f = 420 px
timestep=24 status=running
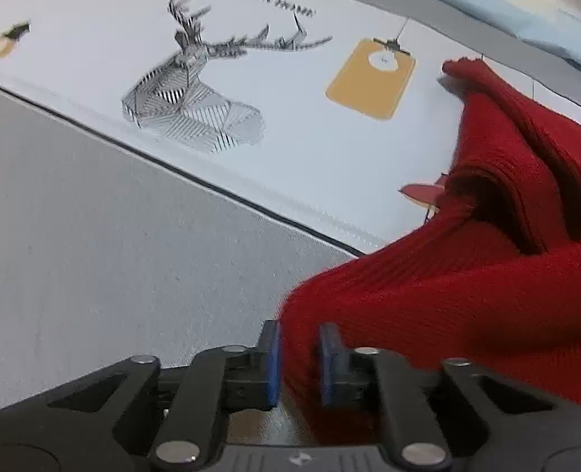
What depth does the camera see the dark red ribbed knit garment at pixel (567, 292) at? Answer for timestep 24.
17.9 cm
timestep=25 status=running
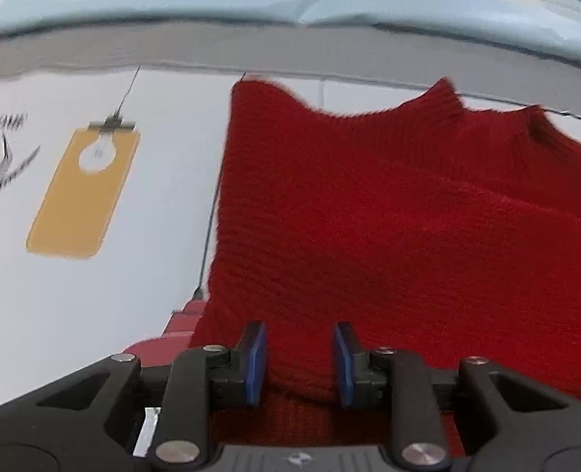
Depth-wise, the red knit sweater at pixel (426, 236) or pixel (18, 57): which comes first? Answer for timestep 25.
The red knit sweater at pixel (426, 236)
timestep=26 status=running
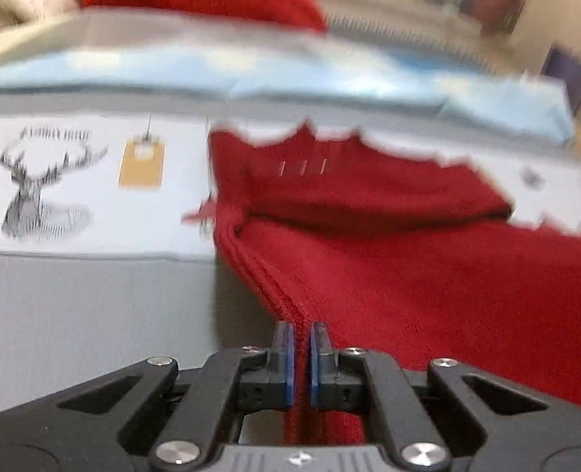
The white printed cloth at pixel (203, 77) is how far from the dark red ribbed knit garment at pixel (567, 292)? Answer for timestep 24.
31.8 cm
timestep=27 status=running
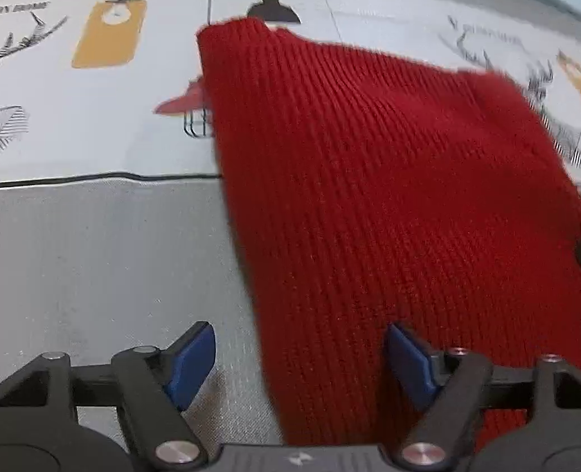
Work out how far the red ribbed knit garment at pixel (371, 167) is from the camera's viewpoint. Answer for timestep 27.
20.0 cm
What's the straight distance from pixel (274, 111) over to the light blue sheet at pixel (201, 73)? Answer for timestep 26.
18.0 cm
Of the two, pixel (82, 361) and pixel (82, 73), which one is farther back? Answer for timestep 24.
Pixel (82, 73)
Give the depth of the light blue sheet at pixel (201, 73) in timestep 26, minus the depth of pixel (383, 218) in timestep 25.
56.9 cm
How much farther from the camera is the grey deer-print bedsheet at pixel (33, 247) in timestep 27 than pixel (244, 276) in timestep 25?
4.8 cm
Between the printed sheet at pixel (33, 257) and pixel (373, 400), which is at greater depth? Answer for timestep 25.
The printed sheet at pixel (33, 257)
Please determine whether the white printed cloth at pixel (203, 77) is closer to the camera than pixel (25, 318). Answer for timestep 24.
No
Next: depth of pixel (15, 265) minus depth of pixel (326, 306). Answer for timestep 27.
5.9 cm
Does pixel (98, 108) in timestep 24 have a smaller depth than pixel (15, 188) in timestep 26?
Yes
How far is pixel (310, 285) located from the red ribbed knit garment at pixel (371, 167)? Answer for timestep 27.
6.5 cm
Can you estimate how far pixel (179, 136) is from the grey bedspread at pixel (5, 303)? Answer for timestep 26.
38.0 cm
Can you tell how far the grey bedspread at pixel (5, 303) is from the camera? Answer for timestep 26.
36.1 cm
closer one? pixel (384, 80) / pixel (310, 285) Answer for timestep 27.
Pixel (310, 285)
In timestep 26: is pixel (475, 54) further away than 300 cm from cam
No
